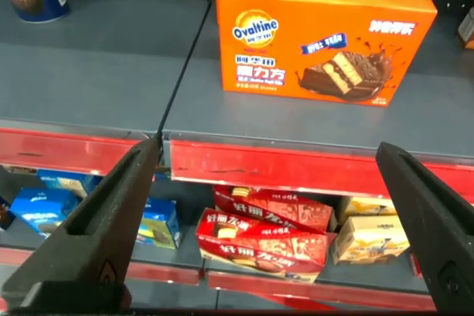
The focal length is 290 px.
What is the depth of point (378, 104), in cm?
28.5
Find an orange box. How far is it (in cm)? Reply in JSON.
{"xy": [326, 49], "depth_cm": 24.9}
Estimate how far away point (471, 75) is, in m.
0.323
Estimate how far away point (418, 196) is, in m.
0.093
